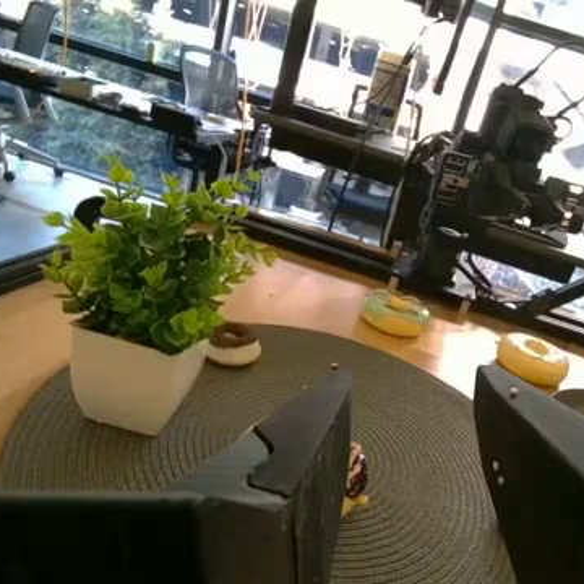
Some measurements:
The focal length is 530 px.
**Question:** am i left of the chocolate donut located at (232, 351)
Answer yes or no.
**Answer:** no

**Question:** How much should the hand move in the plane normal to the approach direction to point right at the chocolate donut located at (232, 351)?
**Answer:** left 12.8 cm, then down 14.0 cm

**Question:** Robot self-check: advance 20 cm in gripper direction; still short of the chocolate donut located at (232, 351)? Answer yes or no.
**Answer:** yes

